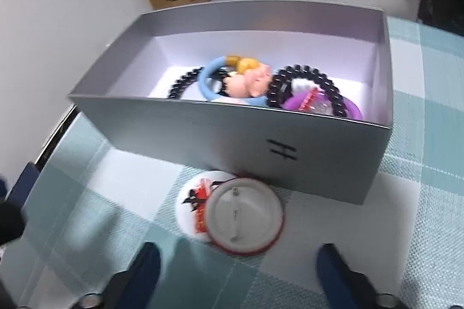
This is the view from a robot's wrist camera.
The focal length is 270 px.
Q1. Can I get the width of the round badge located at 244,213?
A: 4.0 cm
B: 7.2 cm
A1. A

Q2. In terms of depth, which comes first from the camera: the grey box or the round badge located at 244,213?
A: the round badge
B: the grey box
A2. B

